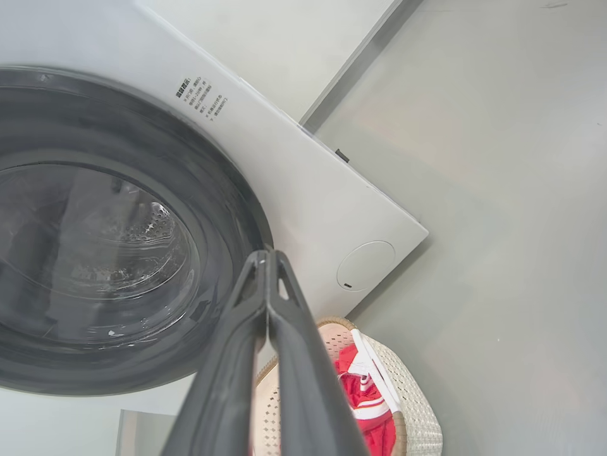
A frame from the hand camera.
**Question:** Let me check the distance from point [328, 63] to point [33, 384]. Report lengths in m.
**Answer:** Approximately 1.027 meters

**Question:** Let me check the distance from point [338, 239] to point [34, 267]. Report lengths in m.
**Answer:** Approximately 0.454 meters

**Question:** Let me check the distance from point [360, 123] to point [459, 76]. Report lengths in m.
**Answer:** Approximately 0.292 meters

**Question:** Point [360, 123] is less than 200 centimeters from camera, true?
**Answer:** Yes

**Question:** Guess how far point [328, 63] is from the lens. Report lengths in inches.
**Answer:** Approximately 37.6 inches

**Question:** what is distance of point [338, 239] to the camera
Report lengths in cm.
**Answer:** Approximately 50.7 centimeters

